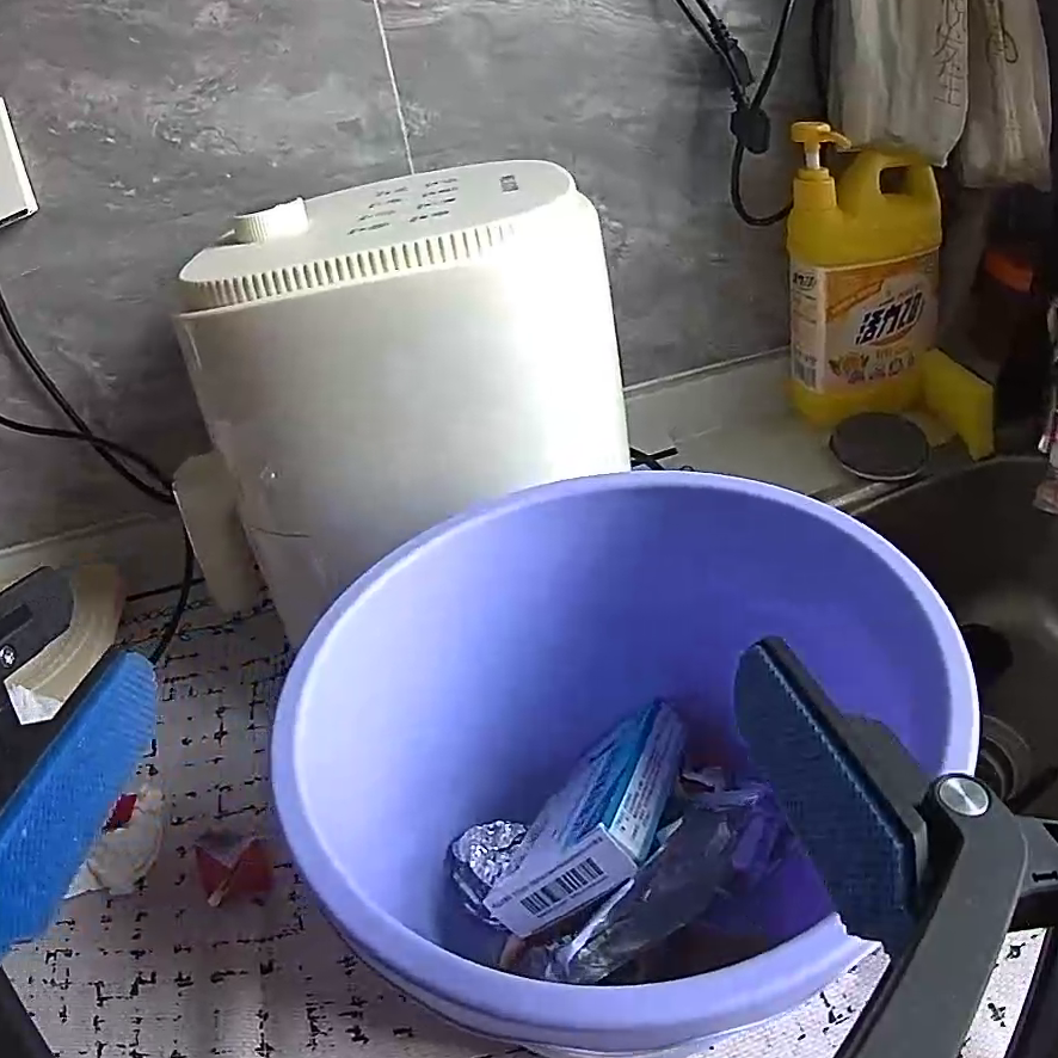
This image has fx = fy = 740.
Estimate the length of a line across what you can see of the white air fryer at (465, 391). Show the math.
True size ≈ 18.7 cm
Endpoints: (210, 435), (619, 365)
Size in the image = sqrt((619 - 210)^2 + (435 - 365)^2) = 415 px
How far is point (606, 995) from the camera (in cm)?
10.8
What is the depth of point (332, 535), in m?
0.320
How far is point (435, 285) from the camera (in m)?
0.268
